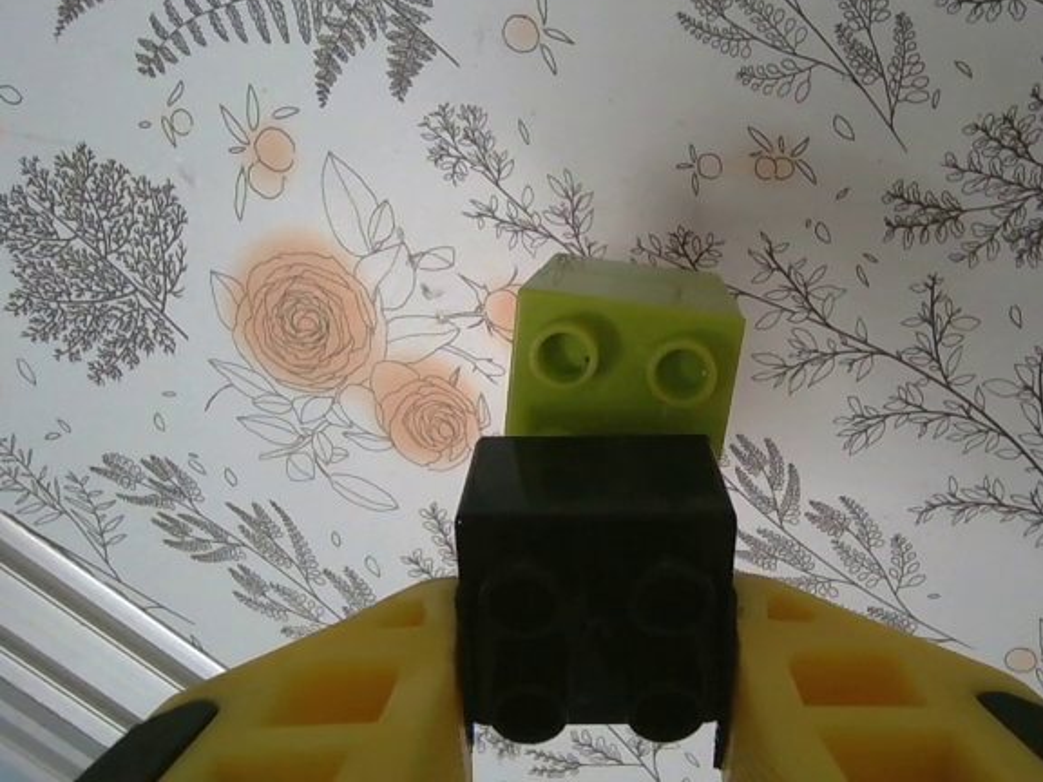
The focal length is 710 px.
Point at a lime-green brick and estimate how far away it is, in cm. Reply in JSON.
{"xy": [629, 353], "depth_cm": 9.9}
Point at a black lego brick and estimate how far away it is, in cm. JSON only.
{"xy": [598, 585], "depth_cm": 8.2}
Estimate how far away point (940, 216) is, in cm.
16.1
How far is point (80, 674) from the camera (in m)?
0.23
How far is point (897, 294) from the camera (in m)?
0.17
